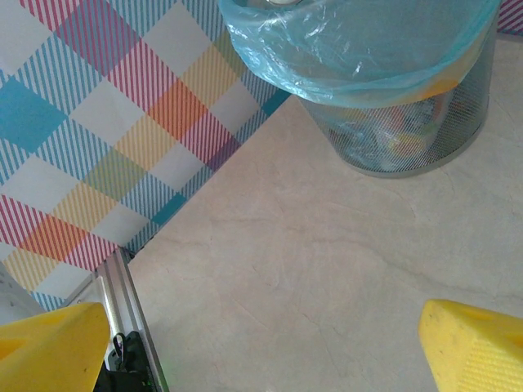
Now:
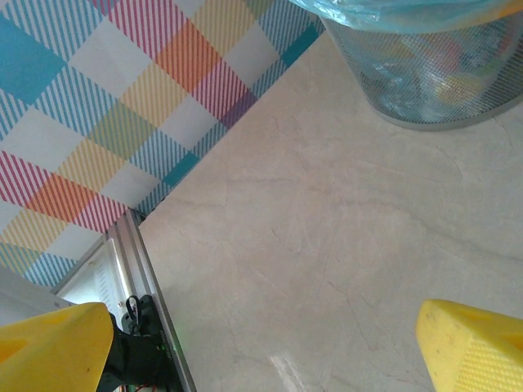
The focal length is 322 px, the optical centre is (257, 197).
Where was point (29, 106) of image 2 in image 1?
[30, 154]
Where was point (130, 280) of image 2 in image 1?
[118, 317]
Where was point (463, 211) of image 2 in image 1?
[417, 247]
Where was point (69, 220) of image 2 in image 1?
[59, 259]
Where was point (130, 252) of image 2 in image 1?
[118, 289]
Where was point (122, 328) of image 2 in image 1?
[108, 366]
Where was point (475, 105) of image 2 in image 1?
[423, 158]
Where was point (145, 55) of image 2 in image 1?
[138, 109]
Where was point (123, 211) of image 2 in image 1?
[113, 249]
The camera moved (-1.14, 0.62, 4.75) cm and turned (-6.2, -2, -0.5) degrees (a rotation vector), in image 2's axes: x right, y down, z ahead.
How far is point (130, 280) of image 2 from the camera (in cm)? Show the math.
In image 1: (118, 317)
Lens distortion: small
Without the rotation = (118, 317) rotated by (6.2, 2, 0.5) degrees = (135, 276)
Disparity in x = 135 - 130 = 5 px, too small to triangulate
Estimated depth ~ 57.9 cm
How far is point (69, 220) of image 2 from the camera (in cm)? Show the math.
In image 1: (59, 259)
Lens distortion: small
Without the rotation = (59, 259) rotated by (6.2, 2, 0.5) degrees = (76, 221)
Disparity in x = 76 - 69 = 7 px, too small to triangulate
Estimated depth ~ 62.7 cm
